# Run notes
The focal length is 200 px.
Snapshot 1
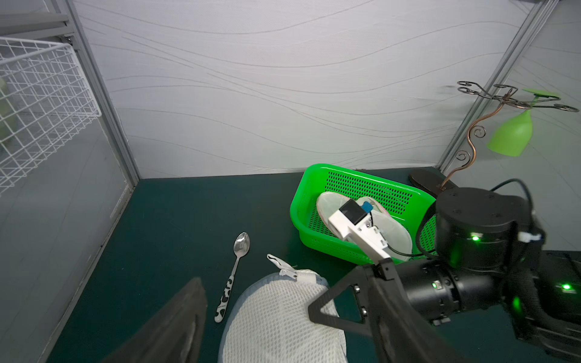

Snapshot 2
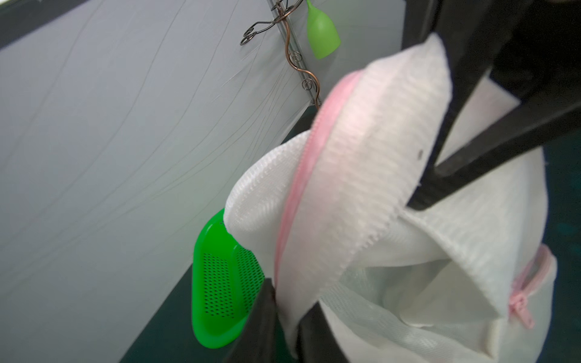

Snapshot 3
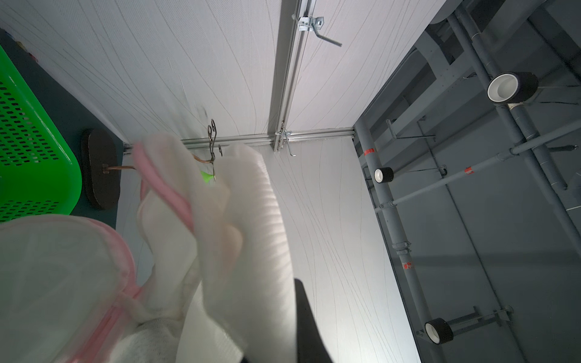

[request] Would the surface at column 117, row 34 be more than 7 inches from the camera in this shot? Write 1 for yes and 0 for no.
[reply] 1
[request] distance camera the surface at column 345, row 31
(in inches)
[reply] 20.1
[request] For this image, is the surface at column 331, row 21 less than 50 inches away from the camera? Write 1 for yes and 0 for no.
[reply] 1
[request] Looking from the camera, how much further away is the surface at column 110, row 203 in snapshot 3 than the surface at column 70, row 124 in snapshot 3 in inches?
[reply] 3.8
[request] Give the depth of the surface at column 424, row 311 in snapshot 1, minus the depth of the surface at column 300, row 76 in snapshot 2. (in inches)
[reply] -24.1
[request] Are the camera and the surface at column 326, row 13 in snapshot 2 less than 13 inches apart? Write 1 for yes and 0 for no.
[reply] 0
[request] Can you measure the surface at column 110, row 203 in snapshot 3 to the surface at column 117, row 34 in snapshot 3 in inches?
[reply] 16.7
